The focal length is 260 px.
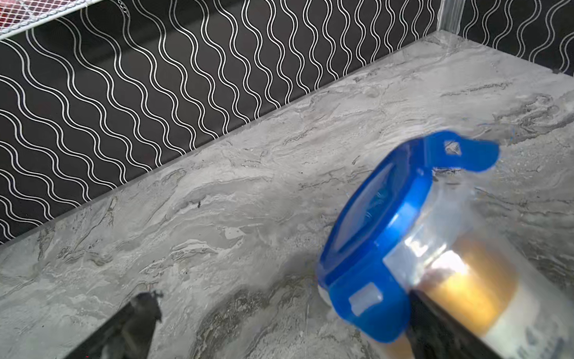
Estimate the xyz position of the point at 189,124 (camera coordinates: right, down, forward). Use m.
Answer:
(-0.210, -0.112, 0.549)

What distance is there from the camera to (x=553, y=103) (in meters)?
0.44

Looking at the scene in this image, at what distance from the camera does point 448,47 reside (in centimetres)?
59.4

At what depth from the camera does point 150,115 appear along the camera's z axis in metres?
0.51

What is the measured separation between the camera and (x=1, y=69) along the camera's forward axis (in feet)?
1.24

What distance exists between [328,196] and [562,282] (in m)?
0.27

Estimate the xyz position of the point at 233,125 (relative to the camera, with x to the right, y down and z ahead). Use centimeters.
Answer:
(-12.5, -11.8, 59.2)

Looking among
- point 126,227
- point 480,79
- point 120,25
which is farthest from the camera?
point 480,79

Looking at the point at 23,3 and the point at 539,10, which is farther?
the point at 539,10

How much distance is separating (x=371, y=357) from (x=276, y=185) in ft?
0.85

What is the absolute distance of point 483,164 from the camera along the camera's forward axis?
111 millimetres

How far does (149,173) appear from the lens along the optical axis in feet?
1.81

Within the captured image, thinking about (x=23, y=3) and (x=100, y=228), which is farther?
(x=100, y=228)

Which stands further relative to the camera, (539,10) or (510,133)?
(539,10)

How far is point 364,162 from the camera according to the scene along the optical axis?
445mm

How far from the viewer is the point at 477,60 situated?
544 millimetres

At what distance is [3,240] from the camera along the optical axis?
1.717ft

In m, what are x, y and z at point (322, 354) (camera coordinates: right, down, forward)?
(0.038, 0.178, 0.299)

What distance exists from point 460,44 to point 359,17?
248 millimetres

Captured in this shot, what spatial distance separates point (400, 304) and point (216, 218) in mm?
380

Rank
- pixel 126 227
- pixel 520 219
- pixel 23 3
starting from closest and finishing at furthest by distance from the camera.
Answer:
pixel 23 3
pixel 520 219
pixel 126 227

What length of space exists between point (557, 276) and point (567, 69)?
42.2 centimetres

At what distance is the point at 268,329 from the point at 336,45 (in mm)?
535
